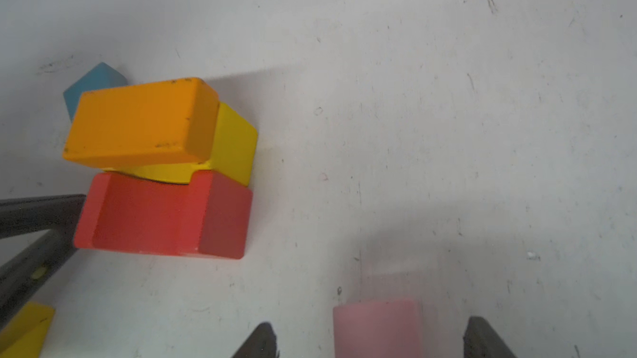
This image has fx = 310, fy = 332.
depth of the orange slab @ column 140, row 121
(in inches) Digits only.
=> 4.8
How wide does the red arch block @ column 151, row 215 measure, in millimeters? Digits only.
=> 29
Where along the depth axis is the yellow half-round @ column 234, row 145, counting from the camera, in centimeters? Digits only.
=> 14.0
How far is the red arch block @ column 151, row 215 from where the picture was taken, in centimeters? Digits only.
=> 13.7
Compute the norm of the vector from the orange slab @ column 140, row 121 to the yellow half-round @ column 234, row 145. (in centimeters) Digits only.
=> 3.5
